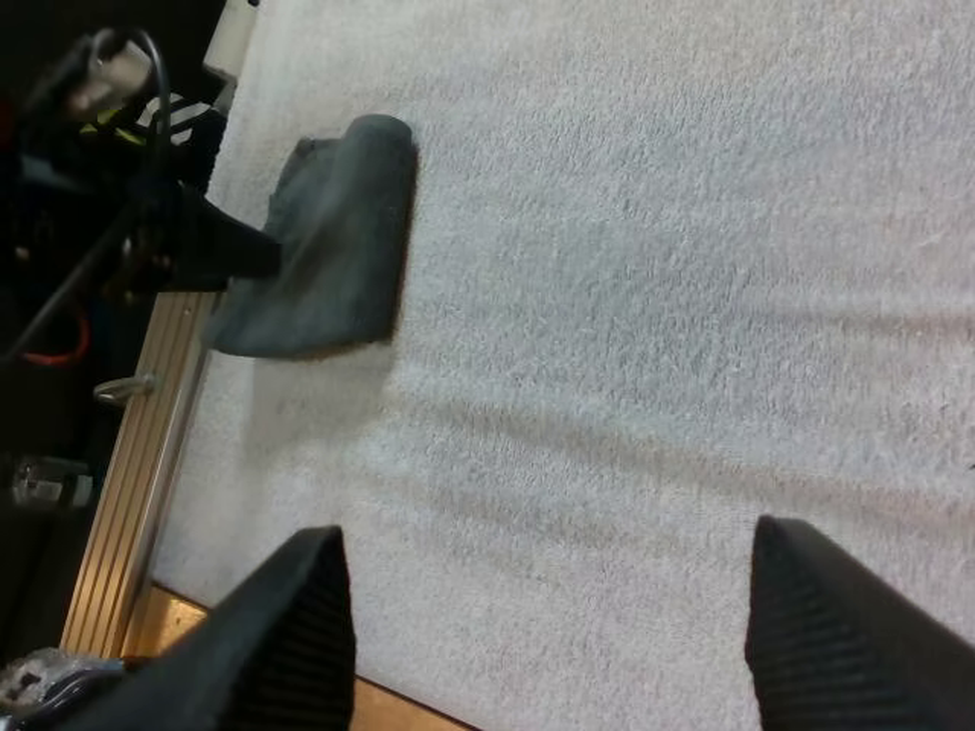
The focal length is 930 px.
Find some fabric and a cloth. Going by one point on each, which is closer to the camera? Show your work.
Fabric: at (689, 312), depth ≈ 41.4 cm
Cloth: at (340, 201), depth ≈ 56.5 cm
Depths: 41.4 < 56.5
Closer to the camera: fabric
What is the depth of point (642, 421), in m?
0.42
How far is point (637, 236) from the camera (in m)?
0.45
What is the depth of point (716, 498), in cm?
37.5
